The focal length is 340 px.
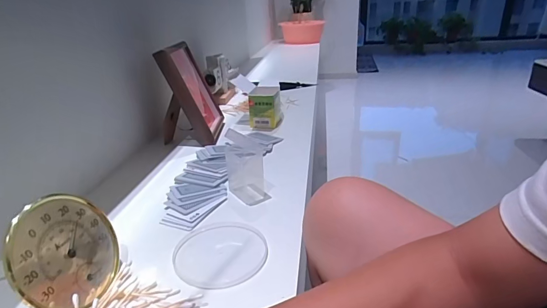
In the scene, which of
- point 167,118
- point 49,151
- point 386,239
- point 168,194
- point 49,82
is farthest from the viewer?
point 49,151

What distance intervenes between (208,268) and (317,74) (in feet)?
7.78

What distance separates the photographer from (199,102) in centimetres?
86.1

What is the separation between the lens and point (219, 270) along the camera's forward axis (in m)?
0.41

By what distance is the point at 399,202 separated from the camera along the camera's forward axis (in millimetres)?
386

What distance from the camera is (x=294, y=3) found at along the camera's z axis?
106.73 inches

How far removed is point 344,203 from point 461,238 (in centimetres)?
13.7

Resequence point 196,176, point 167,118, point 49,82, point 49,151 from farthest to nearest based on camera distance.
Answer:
point 49,151
point 49,82
point 167,118
point 196,176

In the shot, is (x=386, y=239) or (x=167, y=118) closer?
(x=386, y=239)

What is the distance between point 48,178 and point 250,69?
102.8 cm

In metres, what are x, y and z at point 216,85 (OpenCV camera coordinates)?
(-0.172, -0.204, 1.033)

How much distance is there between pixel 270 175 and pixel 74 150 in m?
0.99

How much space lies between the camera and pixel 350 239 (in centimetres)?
36.9

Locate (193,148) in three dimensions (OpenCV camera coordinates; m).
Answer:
(-0.173, -0.011, 0.745)

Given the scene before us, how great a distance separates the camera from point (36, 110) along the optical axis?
117.2cm

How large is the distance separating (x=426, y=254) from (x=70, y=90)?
1202 millimetres

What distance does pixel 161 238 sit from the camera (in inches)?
18.60

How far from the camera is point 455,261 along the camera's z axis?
265mm

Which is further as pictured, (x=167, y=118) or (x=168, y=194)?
(x=167, y=118)

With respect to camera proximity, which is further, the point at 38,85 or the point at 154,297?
the point at 38,85

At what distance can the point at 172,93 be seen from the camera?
71.1cm

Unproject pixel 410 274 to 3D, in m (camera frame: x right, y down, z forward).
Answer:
(0.107, 0.094, 0.268)

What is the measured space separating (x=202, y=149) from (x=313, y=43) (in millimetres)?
1898
